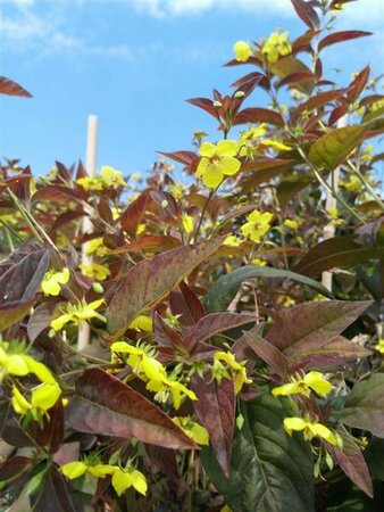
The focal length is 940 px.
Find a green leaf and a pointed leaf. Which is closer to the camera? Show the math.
Green leaf: at (250, 272), depth: about 81.1 cm
Pointed leaf: at (120, 412), depth: about 60.2 cm
Depths: 60.2 < 81.1
Answer: pointed leaf
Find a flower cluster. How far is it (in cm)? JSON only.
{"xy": [153, 373], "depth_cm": 62.4}
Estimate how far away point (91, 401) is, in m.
0.617
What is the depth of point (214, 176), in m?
0.760
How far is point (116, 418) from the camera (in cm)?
60.1
